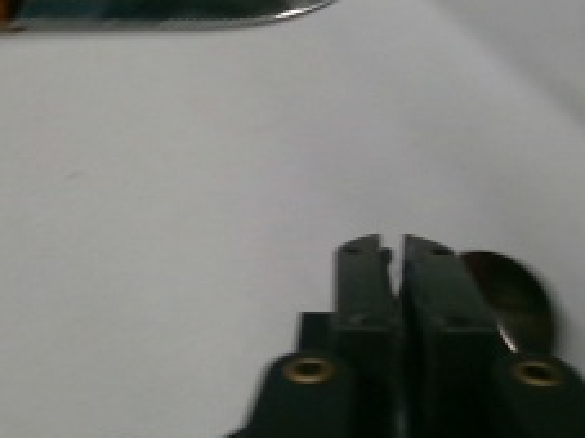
point 411,372 or point 106,83 farther away ... point 106,83
spatial distance point 173,434 to point 393,240 ... 7.1 centimetres
d(point 411,372, point 323,6) ... 14.0 centimetres
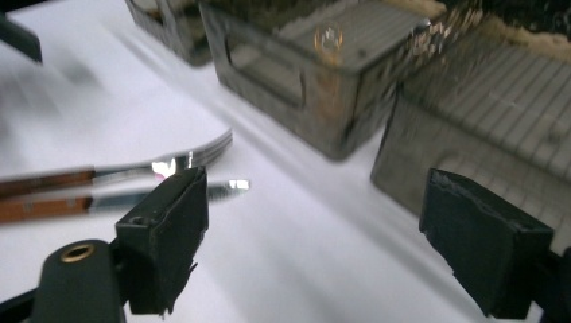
point 299,182 or point 379,250 farther away ... point 299,182
spatial distance point 299,182 to point 384,211 ... 5.8 centimetres
d(point 365,210, point 69,144) ... 23.8 centimetres
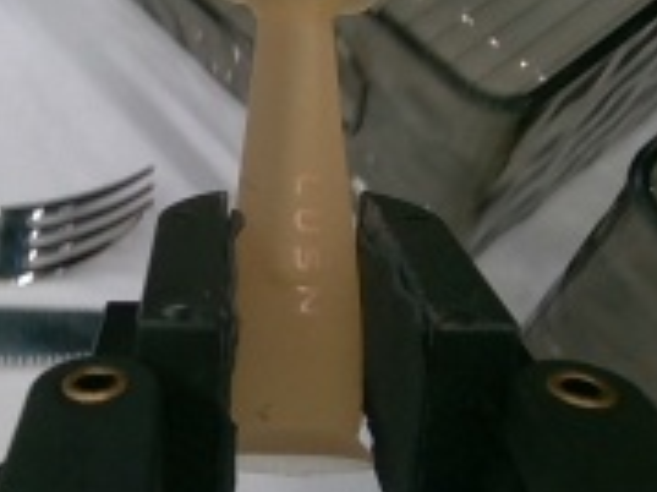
point 570,167 or point 310,317 farther away ... point 570,167
spatial distance point 570,167 to point 482,207 ... 4.5 centimetres
d(point 137,427, point 174,383) ... 0.9 centimetres
